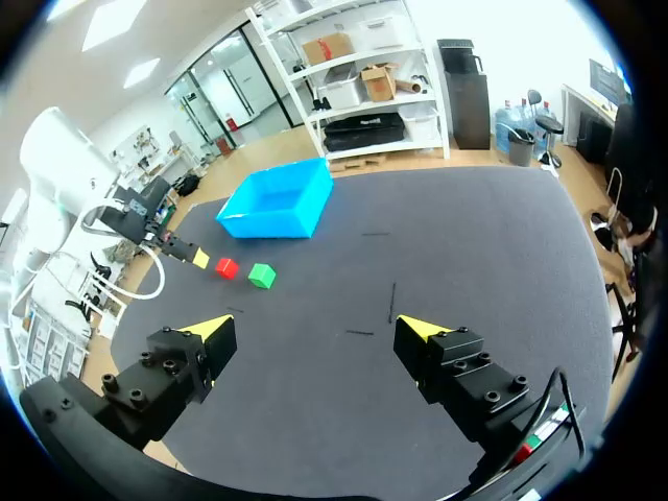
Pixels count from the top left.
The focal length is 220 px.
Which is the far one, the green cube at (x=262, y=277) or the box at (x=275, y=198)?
box

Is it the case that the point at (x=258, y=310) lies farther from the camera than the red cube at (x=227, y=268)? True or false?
false

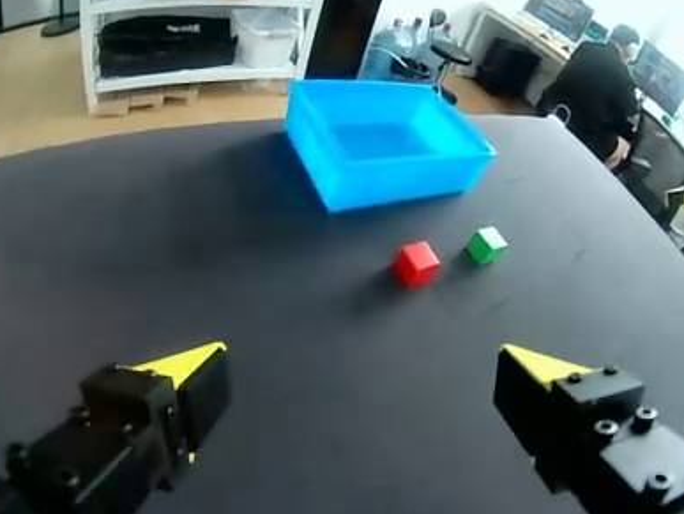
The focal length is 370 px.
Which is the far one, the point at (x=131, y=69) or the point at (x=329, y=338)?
point at (x=131, y=69)

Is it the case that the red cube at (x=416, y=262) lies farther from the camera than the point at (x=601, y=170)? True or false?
false

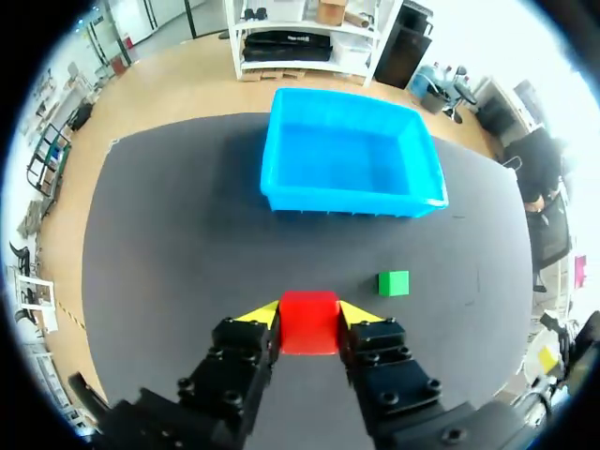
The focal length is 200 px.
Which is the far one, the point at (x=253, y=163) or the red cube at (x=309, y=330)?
point at (x=253, y=163)

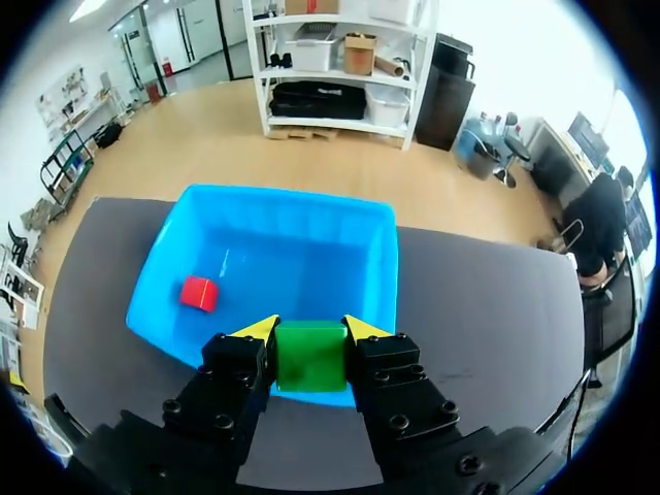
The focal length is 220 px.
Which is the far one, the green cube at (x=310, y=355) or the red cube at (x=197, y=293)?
red cube

